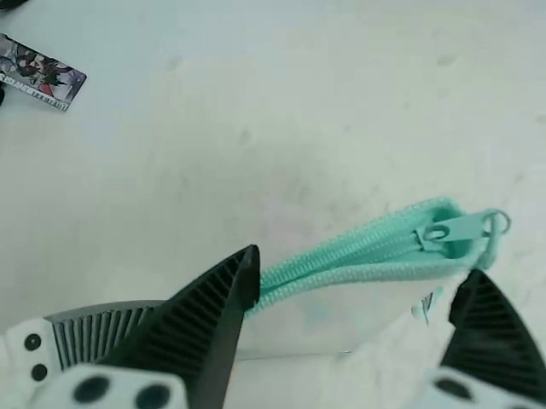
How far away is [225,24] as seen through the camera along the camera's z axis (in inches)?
14.46

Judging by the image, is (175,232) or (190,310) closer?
(190,310)

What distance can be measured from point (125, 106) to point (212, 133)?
0.087 meters

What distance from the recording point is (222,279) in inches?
4.54

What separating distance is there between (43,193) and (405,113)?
33.1 centimetres

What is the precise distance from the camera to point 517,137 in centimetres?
31.4

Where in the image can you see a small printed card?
(38,72)

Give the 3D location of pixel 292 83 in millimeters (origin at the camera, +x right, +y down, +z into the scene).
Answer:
(11, -110, 349)

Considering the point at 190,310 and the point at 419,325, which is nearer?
the point at 190,310

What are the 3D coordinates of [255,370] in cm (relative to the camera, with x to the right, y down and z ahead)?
(-2.0, 13.1, 30.4)

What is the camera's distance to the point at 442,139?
0.321 metres

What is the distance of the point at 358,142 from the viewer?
330mm

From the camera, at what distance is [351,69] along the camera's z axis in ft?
1.134

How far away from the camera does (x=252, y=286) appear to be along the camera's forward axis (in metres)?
0.125

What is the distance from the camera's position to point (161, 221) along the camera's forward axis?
336 mm

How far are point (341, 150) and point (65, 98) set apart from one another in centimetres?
26.3

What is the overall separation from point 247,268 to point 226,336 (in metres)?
0.023
